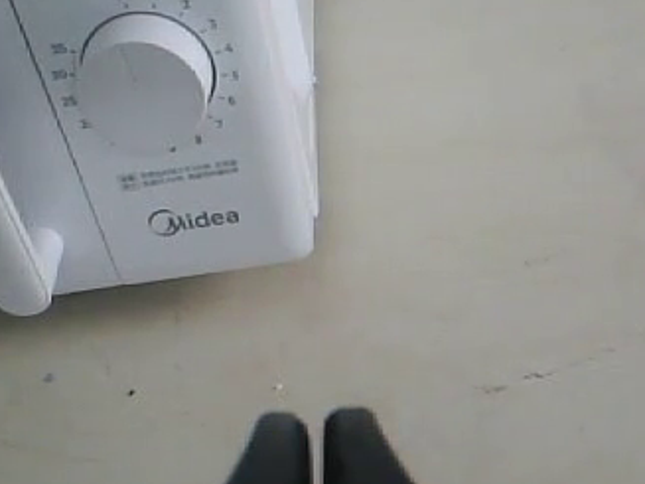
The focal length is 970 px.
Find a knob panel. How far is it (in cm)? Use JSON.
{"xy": [150, 83], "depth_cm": 32.4}
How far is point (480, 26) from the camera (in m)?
0.56
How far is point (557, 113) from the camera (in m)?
0.47
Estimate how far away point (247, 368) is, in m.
0.37
